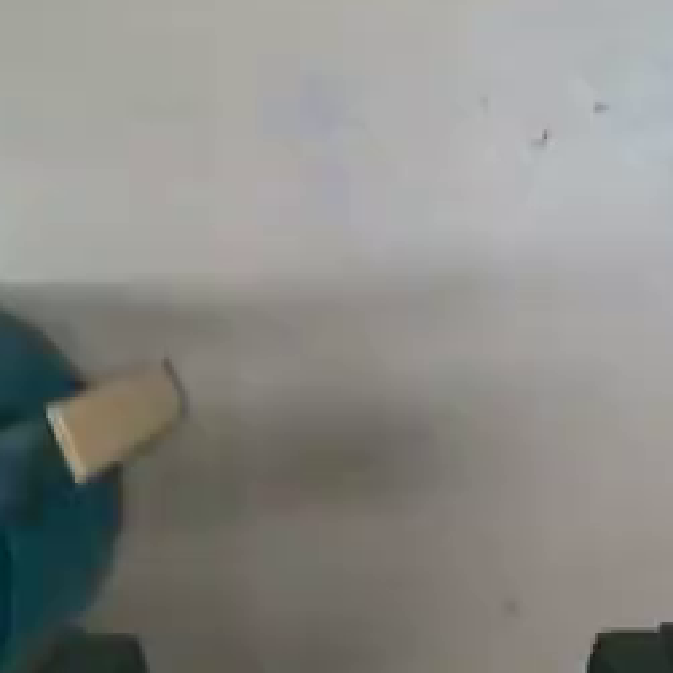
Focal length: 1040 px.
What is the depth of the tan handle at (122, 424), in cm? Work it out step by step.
Physical span ≈ 3.8 cm
Opposite edges: (104, 381), (135, 453)
Span in the image = sqrt((135 - 104)^2 + (453 - 381)^2) = 78 px
Depth = focal length * physical span / span in the image = 1040 * 3.8 / 78 = 50.7 cm
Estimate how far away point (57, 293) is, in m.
0.579
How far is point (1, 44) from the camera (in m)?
0.563
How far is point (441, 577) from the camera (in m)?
0.590
